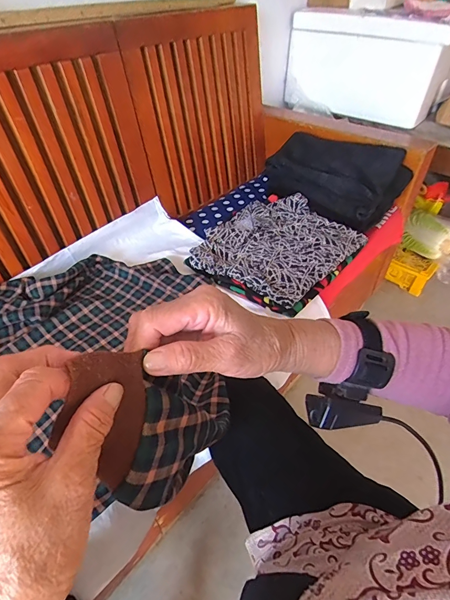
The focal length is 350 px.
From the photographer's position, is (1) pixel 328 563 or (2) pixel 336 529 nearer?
(1) pixel 328 563

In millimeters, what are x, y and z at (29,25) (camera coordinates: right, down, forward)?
(-362, -508, 648)

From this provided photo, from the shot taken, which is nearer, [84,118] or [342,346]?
[342,346]

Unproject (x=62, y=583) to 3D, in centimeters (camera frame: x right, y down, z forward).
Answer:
(-7.2, 12.5, 15.0)

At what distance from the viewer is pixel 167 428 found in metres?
0.245

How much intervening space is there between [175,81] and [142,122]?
149mm

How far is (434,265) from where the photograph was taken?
1.275 metres

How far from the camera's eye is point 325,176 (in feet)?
3.081

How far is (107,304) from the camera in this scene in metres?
0.755

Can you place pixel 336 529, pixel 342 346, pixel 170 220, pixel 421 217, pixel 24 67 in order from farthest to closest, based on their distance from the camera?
pixel 421 217 → pixel 170 220 → pixel 24 67 → pixel 336 529 → pixel 342 346

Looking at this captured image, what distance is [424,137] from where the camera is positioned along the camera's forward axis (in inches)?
46.27

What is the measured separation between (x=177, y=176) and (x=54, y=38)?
0.397 metres

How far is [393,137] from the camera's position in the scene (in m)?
0.953

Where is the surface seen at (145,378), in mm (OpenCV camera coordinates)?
(-54, 53, 233)

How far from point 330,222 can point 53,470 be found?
0.846 metres

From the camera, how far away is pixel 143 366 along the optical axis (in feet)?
0.767

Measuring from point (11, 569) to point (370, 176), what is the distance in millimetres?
996

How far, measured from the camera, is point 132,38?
2.537 feet

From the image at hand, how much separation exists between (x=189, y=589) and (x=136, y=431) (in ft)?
2.293

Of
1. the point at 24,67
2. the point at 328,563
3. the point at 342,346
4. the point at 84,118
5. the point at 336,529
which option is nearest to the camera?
the point at 342,346

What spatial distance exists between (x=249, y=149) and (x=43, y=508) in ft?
3.810

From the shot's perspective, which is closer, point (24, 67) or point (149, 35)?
point (24, 67)

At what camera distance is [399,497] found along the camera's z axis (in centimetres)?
42.1
